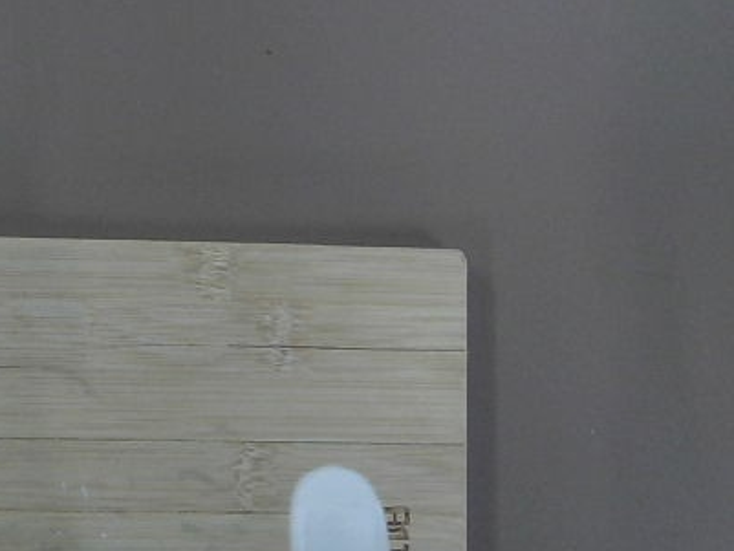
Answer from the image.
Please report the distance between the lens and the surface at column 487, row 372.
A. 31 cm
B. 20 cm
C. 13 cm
A.
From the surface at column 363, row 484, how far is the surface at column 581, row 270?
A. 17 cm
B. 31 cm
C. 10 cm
A.
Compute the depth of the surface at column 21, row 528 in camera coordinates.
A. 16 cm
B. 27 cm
B.
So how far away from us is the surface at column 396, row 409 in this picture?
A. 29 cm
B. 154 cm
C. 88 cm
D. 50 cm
A.
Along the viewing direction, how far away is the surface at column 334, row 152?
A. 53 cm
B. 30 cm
B.
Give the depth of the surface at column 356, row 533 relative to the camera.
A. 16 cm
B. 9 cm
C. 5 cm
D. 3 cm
A.
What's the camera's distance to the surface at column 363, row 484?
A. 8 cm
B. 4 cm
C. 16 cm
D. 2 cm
C.
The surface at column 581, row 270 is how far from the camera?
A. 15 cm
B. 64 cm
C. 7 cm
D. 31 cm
D.
